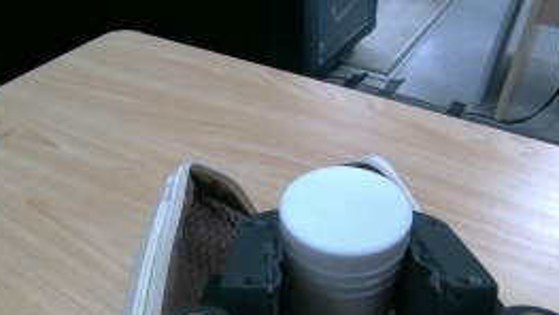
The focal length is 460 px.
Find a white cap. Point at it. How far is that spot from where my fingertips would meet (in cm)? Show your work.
Where the fingertips would meet: at (337, 248), depth ≈ 11.2 cm
White cap: at (343, 205), depth ≈ 9.0 cm
Ahead = object depth - fingertip depth = 9.0 - 11.2 = -2.2 cm
Right of the fingertips ≈ -0.1 cm
Down from the fingertips ≈ -1.0 cm
Total distance = √(ahead² + right² + down²) = √((-2.2)² + (-0.1)² + (-1.0)²) = 2.4 cm
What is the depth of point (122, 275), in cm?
27.7
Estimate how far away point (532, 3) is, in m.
1.285
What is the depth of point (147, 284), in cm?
12.4
